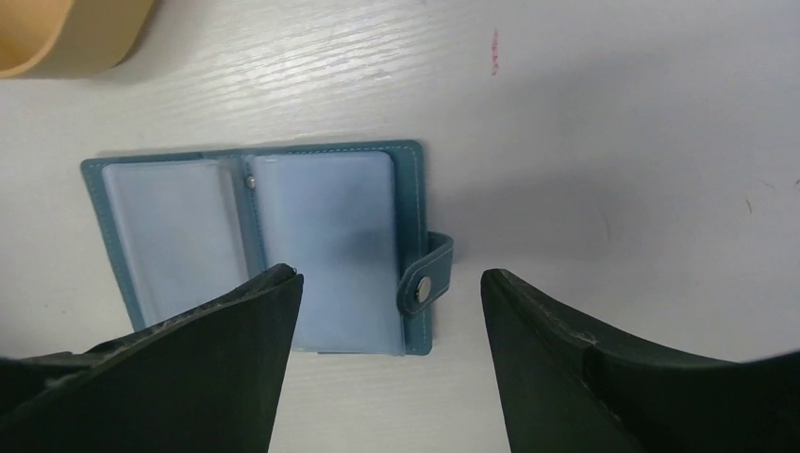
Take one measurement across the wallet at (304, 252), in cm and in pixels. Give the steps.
Real span ≈ 16.8 cm
Edges: (110, 262), (452, 245)
Span in pixels = √((452 - 110)² + (262 - 245)²) = 342 px
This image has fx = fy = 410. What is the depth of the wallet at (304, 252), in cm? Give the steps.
Distance = focal length · real span / span in pixels = 410 · 16.8 / 342 = 20.1 cm
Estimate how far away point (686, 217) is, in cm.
17.8
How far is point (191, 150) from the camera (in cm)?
19.0
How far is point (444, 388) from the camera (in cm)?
21.7
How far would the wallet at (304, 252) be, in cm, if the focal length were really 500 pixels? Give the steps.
Distance = focal length · real span / span in pixels = 500 · 16.8 / 342 = 24.6 cm
